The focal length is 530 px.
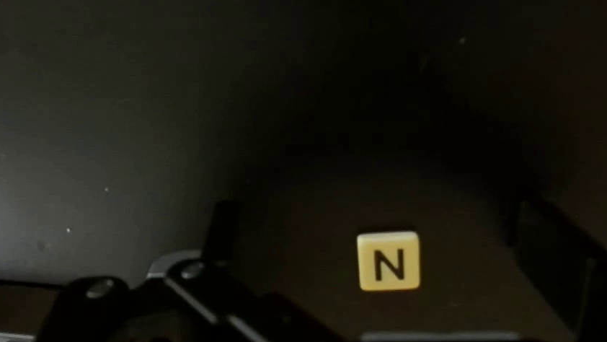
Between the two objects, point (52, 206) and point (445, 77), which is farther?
point (52, 206)

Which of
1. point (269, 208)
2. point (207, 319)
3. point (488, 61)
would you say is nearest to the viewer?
point (207, 319)

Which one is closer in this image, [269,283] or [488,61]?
[488,61]

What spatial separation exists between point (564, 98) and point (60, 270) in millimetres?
169

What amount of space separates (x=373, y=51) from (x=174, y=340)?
0.091m

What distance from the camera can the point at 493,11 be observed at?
143 mm

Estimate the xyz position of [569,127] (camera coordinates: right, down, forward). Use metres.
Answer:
(0.076, -0.013, 0.154)

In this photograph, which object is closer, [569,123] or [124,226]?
[569,123]

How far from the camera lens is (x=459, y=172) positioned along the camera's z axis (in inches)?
6.31

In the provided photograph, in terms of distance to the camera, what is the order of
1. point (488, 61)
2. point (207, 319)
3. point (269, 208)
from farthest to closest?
point (269, 208), point (488, 61), point (207, 319)

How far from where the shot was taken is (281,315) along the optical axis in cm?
9.4

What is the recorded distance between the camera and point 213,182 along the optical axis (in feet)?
0.544

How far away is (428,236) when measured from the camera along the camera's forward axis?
169 mm

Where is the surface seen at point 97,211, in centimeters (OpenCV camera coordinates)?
(-6.8, 1.3, 17.2)

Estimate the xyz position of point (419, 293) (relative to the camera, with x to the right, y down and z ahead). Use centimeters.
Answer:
(3.8, 4.0, 17.7)

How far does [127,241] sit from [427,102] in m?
0.106

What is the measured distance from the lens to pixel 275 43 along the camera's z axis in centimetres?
14.9

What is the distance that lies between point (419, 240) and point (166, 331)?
0.286 feet

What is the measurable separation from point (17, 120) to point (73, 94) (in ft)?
0.070

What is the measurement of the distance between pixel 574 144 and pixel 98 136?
0.142 metres

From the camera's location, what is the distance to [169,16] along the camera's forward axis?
0.482ft

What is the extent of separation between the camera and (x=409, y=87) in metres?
0.152

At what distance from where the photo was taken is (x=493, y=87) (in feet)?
0.494
